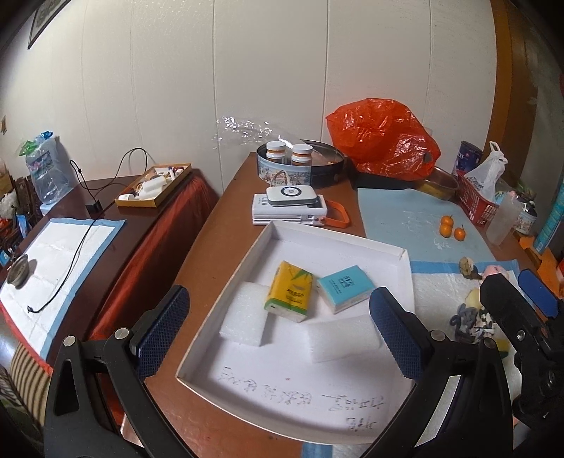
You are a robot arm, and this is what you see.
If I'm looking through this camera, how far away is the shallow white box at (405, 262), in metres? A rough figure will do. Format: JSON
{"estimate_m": 0.32}
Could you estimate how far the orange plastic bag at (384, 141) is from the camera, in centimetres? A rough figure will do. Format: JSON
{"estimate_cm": 49}
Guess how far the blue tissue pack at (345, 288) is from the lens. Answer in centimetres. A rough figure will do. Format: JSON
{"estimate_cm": 29}
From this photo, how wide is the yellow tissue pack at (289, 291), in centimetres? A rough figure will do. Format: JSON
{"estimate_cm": 5}
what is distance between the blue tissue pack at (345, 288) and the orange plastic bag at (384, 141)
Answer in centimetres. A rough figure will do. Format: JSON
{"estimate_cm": 42}
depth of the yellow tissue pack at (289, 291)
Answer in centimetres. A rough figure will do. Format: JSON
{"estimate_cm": 27}
